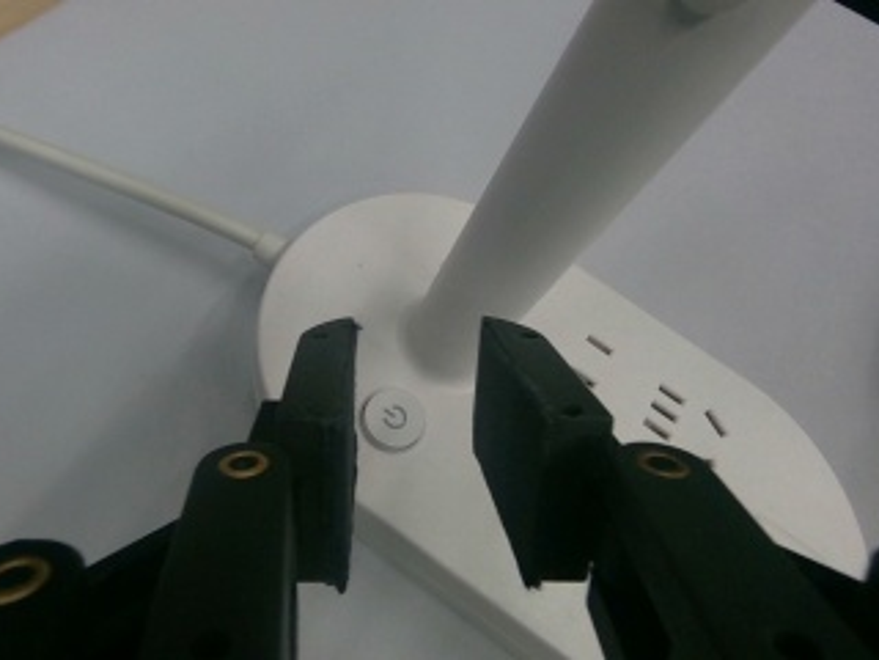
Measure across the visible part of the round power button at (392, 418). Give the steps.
Physical size ≈ 1.6 cm
Edge pixels: (392, 389), (392, 452)
Apparent size = 452 - 389 = 63 px
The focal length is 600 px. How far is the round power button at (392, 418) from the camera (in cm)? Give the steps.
Distance = focal length * physical size / apparent size = 600 * 1.6 / 63 = 15.2 cm
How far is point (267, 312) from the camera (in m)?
0.16
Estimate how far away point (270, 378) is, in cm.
14.9
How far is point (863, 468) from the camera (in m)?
0.21
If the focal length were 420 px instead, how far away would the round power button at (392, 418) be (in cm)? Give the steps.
Distance = focal length * physical size / apparent size = 420 * 1.6 / 63 = 10.7 cm
